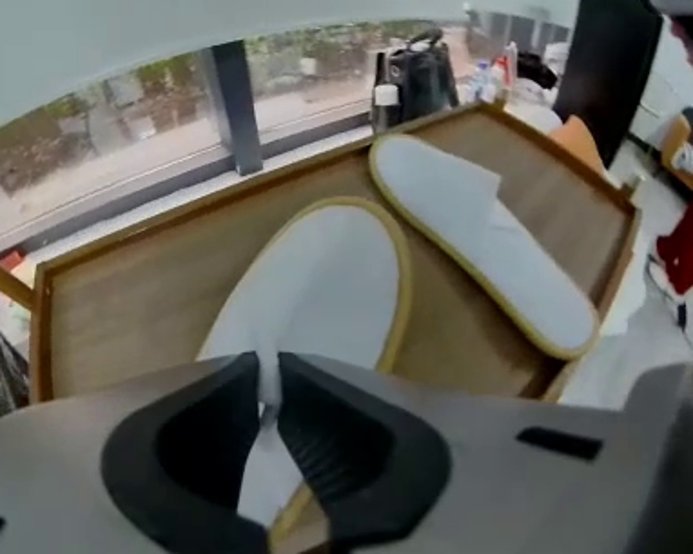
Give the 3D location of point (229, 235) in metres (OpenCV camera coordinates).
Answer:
(-0.102, -0.035, 0.226)

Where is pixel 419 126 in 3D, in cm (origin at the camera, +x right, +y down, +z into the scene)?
(10.7, -19.3, 33.9)

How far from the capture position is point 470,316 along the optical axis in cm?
22.0

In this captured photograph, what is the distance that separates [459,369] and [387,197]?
162 mm

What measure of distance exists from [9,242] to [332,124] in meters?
1.069

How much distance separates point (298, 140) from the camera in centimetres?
77.4

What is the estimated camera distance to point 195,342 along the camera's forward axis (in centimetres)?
17.8

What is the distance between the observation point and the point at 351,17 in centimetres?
48.2

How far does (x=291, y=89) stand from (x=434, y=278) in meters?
0.891

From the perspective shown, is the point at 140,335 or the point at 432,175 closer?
the point at 140,335

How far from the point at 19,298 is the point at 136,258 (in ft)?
0.388

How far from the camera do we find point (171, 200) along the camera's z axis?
606mm

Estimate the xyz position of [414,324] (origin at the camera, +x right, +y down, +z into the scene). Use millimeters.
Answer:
(50, 35, 210)

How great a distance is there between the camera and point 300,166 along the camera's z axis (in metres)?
0.269

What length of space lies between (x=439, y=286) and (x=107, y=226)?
0.762 m

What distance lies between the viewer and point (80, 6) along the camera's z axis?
0.158 meters

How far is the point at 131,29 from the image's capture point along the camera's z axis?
24.2 cm

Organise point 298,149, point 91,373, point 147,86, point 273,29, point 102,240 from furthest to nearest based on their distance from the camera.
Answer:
point 298,149, point 147,86, point 273,29, point 102,240, point 91,373

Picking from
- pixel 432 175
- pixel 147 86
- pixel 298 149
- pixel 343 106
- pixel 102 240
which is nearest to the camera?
pixel 102 240

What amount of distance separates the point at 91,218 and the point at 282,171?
0.654 m

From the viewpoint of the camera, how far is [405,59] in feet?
2.023

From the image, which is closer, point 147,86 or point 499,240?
point 499,240

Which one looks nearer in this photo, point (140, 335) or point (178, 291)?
point (140, 335)
